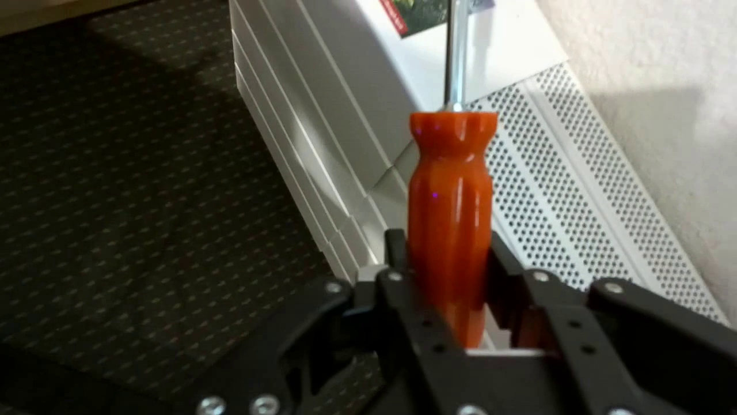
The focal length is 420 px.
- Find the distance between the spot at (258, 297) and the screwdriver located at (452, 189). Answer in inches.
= 28.5
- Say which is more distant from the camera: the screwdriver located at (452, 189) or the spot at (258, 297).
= spot at (258, 297)
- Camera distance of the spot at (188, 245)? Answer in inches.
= 31.3
